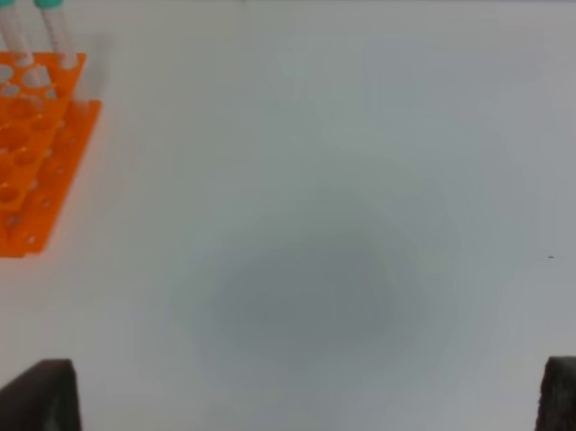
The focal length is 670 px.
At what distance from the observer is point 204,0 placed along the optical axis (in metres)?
0.706

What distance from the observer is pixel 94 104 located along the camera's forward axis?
0.581 metres

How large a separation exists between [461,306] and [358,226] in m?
0.096

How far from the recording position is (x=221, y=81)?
61.3 cm

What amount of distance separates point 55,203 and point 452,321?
298 mm

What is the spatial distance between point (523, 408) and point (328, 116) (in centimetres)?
28.9

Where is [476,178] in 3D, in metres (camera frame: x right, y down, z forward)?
(0.147, -0.029, 0.526)

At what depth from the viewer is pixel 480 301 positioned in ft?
1.468

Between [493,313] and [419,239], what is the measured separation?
0.075 m

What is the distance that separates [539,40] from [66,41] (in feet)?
1.414

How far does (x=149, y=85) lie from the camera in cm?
61.0

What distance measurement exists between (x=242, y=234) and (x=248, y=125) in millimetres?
122

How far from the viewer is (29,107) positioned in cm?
51.7

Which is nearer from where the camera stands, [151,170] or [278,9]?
[151,170]

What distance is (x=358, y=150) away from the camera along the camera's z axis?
549mm

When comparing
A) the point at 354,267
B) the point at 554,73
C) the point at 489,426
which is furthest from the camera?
the point at 554,73

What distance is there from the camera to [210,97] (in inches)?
23.49

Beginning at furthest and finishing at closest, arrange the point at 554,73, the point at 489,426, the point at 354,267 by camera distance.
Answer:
the point at 554,73 → the point at 354,267 → the point at 489,426

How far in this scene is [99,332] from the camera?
43.3 centimetres

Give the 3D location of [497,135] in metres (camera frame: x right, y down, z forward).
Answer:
(0.173, -0.067, 0.560)

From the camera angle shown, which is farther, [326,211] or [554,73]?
[554,73]

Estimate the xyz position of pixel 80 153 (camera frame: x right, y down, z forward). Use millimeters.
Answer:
(-166, -49, 541)

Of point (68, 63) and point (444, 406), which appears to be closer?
point (444, 406)
